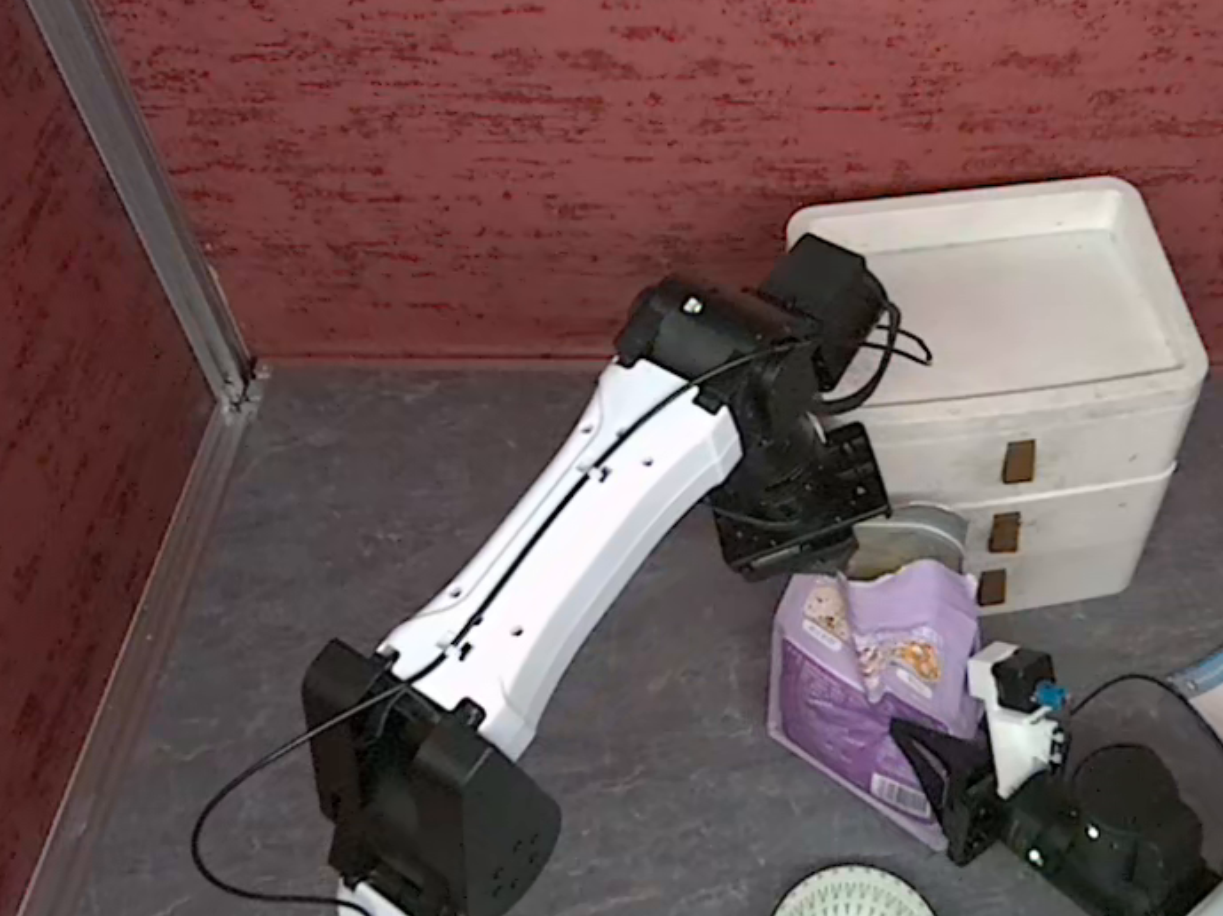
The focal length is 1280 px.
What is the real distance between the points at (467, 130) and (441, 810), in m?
0.711
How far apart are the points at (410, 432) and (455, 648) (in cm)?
70.0
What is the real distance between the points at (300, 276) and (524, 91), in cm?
31.1
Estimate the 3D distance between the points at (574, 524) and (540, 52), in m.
0.587
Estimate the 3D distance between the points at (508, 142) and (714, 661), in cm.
46.2
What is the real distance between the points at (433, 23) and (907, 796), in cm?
67.8
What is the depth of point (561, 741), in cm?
98.1
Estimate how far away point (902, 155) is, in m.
1.083
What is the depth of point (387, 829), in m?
0.561
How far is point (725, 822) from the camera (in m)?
0.942
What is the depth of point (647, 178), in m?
1.095
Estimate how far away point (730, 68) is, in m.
1.012
